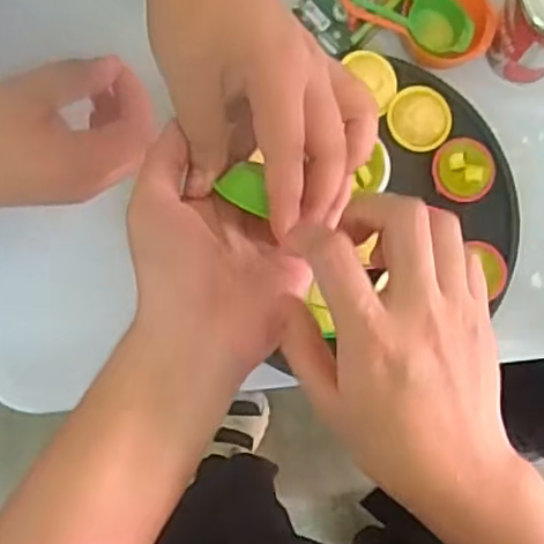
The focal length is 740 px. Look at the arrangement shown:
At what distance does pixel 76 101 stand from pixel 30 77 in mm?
25

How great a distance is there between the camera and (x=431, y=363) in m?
0.296

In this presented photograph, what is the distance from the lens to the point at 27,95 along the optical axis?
0.429 m

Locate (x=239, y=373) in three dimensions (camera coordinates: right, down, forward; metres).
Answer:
(-0.014, 0.046, 0.335)

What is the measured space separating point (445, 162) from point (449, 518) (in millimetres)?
406

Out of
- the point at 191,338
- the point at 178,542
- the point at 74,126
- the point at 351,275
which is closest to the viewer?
the point at 351,275

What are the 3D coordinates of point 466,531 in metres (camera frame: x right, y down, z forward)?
(0.083, 0.112, 0.303)

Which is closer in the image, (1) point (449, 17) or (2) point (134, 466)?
(2) point (134, 466)

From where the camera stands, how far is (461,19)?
0.657 metres

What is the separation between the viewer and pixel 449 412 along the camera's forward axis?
30.0 centimetres

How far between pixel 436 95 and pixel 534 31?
94mm

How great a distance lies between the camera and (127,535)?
31.7cm

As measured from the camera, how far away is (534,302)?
25.93 inches

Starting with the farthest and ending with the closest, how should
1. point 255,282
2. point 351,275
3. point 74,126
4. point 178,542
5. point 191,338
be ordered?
point 178,542 > point 74,126 > point 255,282 > point 191,338 > point 351,275

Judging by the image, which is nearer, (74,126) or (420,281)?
(420,281)

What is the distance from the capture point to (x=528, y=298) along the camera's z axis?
65.7 centimetres

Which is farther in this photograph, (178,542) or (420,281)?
(178,542)

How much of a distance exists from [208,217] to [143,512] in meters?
0.140

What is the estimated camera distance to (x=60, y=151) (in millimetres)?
440

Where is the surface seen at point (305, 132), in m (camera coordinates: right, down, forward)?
(0.016, -0.064, 0.356)

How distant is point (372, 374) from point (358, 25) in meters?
0.442

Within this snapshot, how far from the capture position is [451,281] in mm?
305

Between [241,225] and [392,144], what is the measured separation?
307mm
